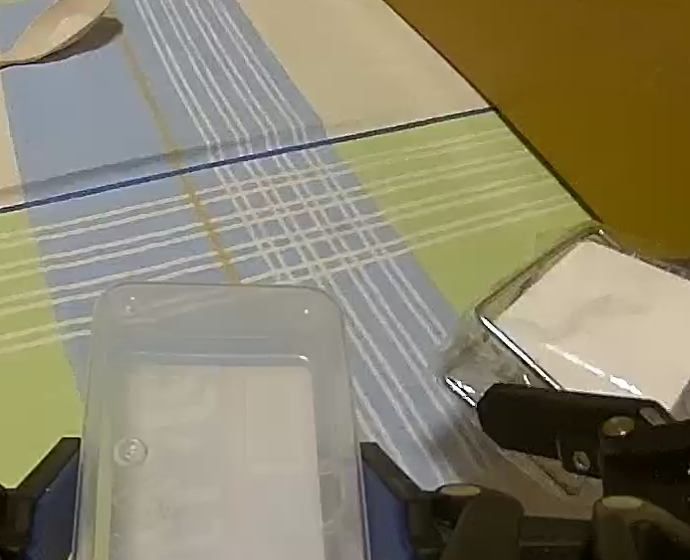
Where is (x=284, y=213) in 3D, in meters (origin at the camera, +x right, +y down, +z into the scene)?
(-0.025, -0.028, 0.313)

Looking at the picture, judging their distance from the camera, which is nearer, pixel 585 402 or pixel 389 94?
pixel 585 402

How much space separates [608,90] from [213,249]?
18.8cm

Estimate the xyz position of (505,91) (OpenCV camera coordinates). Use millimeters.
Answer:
(87, -99, 379)

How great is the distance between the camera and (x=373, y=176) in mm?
339

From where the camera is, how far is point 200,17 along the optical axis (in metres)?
0.403

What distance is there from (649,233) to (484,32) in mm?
140

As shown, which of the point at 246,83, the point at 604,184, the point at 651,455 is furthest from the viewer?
the point at 246,83

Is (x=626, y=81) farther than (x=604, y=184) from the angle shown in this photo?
No

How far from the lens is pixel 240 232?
0.987ft

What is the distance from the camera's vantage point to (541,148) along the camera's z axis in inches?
14.43

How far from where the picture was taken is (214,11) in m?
0.411

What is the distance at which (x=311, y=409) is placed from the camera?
0.141 metres

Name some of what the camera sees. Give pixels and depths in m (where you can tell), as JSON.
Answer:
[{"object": "clear plastic tray", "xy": [222, 470]}, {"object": "spoon", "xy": [67, 24], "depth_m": 0.356}]

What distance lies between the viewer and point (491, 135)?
0.378m

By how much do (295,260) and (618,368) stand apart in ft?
0.489

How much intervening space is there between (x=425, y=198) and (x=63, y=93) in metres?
0.182

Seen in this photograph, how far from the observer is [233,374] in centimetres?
14.3
